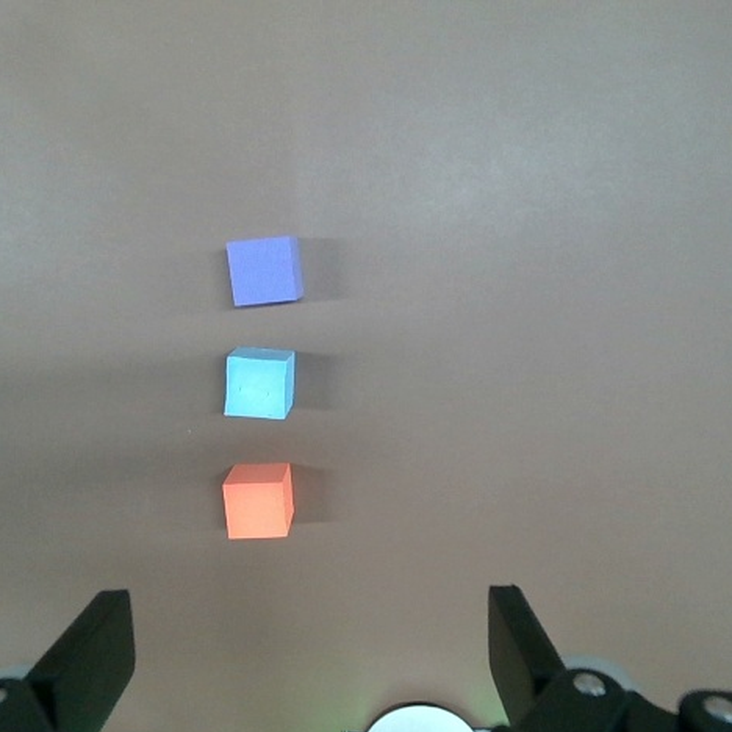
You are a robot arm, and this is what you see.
Laterally, the blue block at [265, 266] lies away from the gripper tips by 67 millimetres left.
In the wrist camera image, pointing straight at the blue block at [265, 266] requires the gripper to move up.
Along the gripper's pointing direction, the blue block at [265, 266] lies ahead of the fingertips by 427 millimetres.
